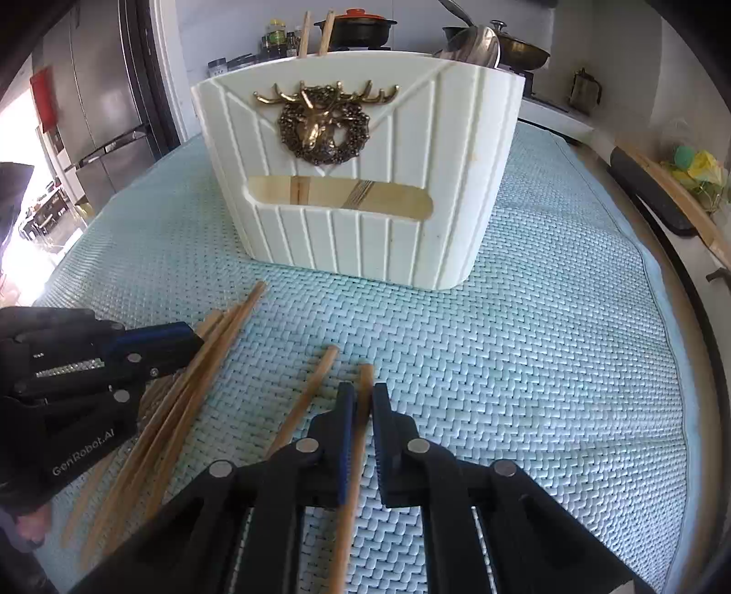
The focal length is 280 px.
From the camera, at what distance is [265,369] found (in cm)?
13.7

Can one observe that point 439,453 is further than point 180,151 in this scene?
No

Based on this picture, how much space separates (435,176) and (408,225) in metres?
0.030

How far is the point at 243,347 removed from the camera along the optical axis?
14.4 centimetres

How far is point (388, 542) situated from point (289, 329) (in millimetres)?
118

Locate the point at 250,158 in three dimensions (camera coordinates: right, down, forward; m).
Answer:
(-0.054, -0.076, 0.112)

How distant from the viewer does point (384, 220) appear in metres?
0.128

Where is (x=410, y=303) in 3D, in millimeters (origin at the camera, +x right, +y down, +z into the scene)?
(28, -7, 158)

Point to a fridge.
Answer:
[105, 100]

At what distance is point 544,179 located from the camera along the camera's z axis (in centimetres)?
26.4

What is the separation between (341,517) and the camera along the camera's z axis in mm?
95

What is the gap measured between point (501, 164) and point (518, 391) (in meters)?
0.110

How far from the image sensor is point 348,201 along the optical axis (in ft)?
0.407

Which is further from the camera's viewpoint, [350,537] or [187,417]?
[187,417]

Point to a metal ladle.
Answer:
(475, 44)

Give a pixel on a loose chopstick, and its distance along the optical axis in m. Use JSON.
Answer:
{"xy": [315, 384], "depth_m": 0.129}

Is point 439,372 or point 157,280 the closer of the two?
point 439,372

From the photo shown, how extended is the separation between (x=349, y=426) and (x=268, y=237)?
119 mm

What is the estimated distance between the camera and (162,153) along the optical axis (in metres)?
0.600

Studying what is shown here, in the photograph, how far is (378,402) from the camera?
0.106 meters
